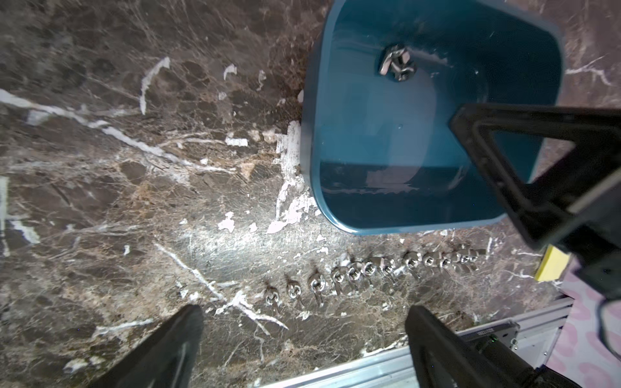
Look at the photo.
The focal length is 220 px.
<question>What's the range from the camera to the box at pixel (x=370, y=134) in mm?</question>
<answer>~218 mm</answer>
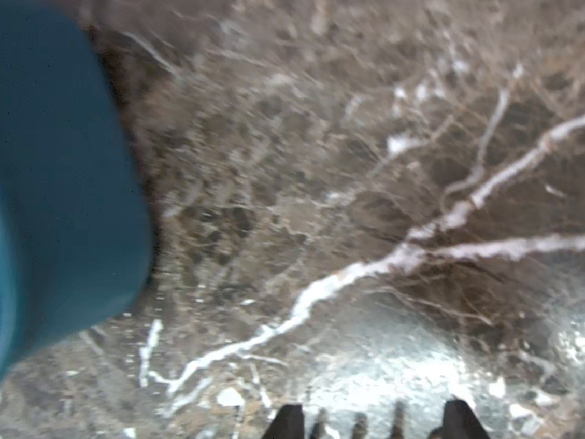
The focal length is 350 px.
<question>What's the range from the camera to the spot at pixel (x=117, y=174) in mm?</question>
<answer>~169 mm</answer>
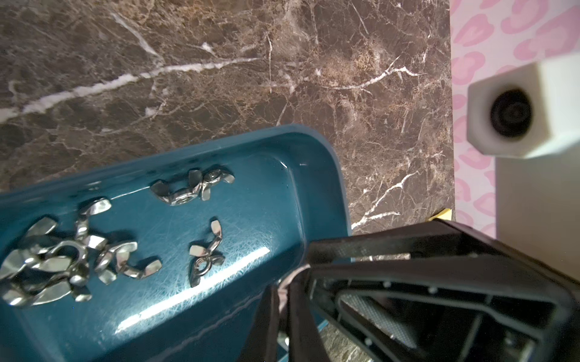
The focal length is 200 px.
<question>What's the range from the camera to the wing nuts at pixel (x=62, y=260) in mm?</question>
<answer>~129 mm</answer>
